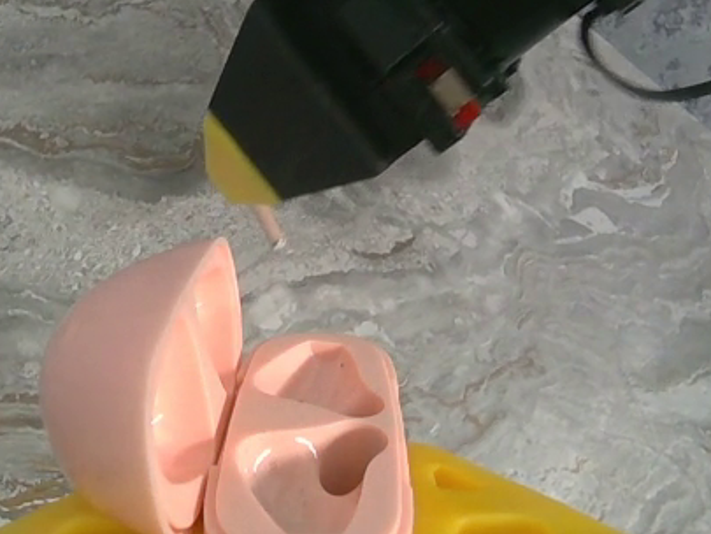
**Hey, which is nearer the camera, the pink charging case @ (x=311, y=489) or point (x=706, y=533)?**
The pink charging case @ (x=311, y=489)

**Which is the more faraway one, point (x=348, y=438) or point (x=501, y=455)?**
Point (x=501, y=455)

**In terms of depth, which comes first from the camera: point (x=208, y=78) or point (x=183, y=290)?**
Point (x=183, y=290)

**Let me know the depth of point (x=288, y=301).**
Approx. 28.5cm

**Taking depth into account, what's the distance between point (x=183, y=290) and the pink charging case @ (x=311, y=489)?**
Approx. 2.5cm

